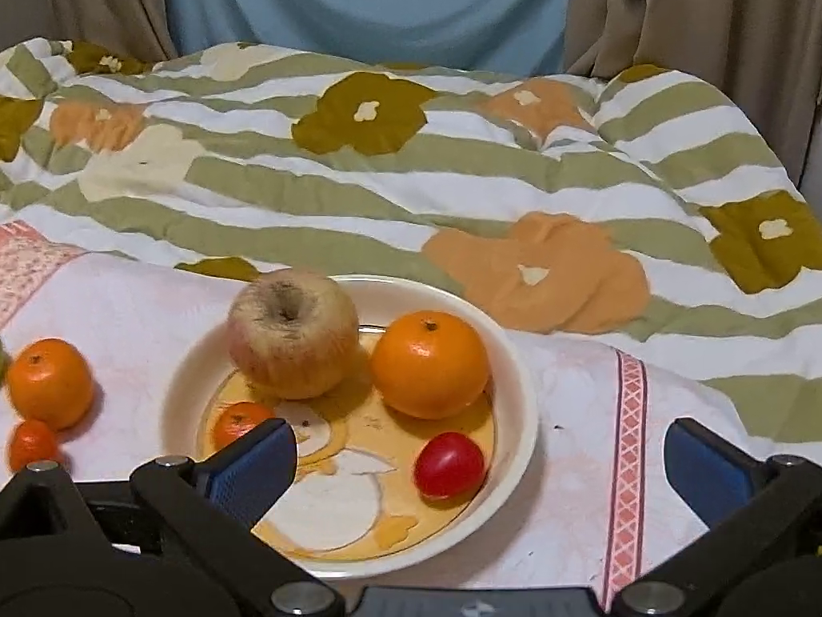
Query: If the picture were mirrored horizontally, on which side of the small orange fruit at (428, 363) would the apple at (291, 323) show up, right or left? Format: JSON
Result: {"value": "right"}
Query: Nudge the small orange fruit at (428, 363) a little leftward in the picture: are the apple and the small orange fruit at (428, 363) then closer together or further apart? Format: JSON
Result: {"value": "closer together"}
